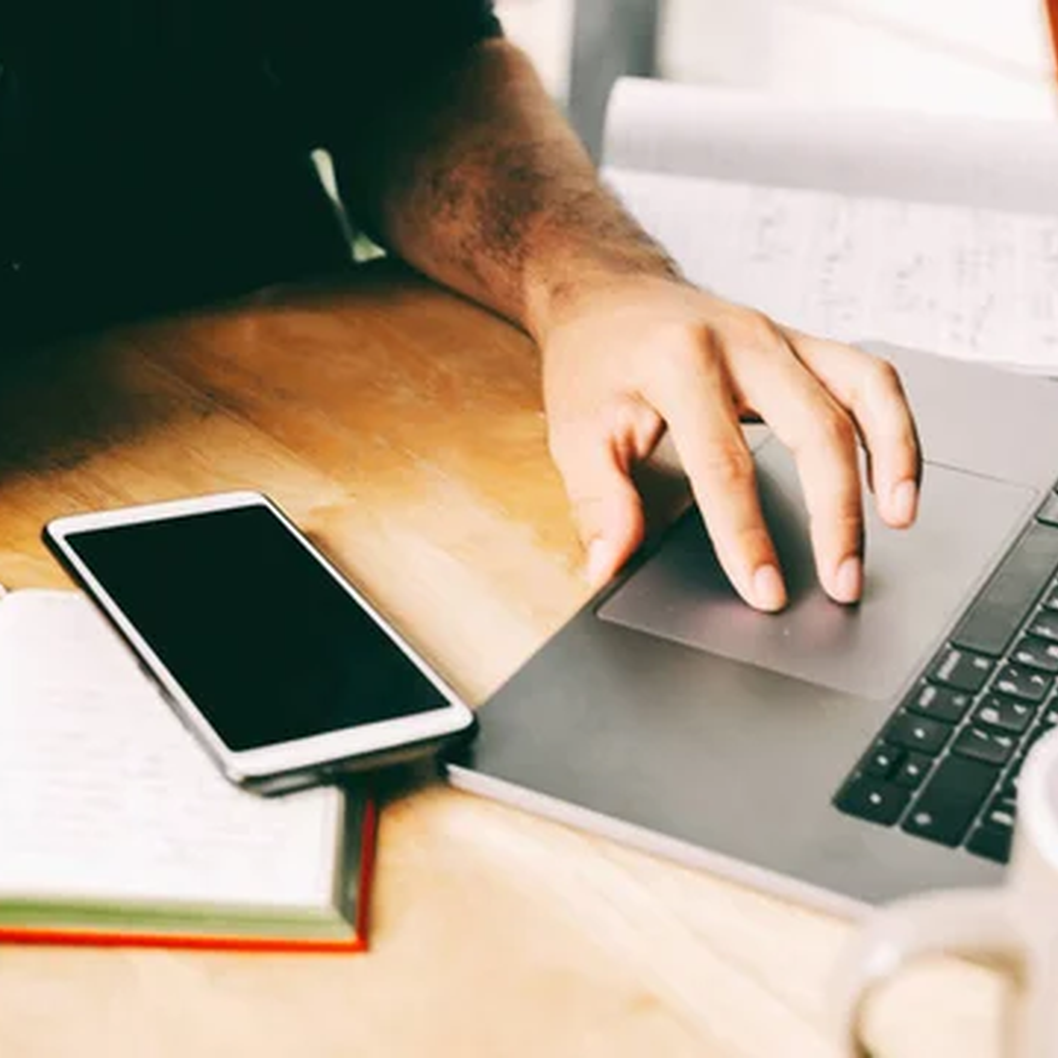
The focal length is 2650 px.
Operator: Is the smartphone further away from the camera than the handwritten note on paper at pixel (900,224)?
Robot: no
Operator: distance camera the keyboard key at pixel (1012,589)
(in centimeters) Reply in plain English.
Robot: Looks like 96.5 centimetres.
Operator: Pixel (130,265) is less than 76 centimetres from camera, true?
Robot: no
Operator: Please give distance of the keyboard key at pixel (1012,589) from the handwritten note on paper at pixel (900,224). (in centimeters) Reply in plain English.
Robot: 37.9 centimetres or so.
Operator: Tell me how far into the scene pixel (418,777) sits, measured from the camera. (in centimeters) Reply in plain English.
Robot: That's 88.6 centimetres.
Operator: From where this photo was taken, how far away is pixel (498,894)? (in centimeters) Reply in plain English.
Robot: That's 84.4 centimetres.
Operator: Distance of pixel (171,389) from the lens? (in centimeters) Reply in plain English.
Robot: Around 113.7 centimetres.
